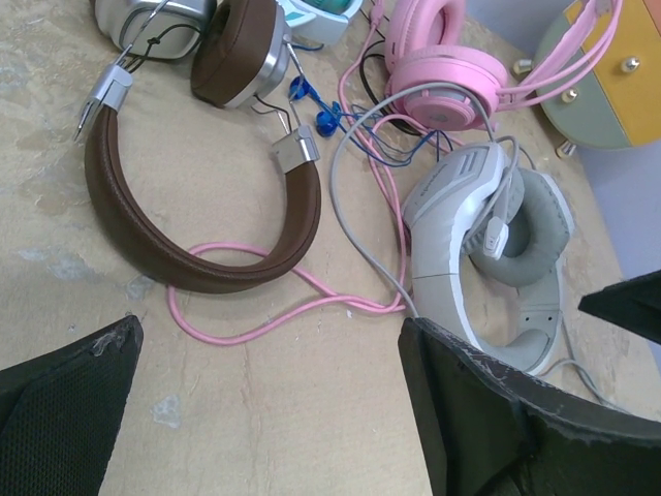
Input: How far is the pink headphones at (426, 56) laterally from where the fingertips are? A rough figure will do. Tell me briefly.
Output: Maybe 12 cm to the right.
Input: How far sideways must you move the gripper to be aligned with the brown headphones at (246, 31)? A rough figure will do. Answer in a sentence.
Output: I'd say 3 cm to the left.
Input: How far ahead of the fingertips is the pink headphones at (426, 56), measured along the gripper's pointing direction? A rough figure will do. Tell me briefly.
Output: 31 cm.
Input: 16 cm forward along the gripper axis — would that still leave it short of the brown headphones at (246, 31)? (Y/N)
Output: Y.
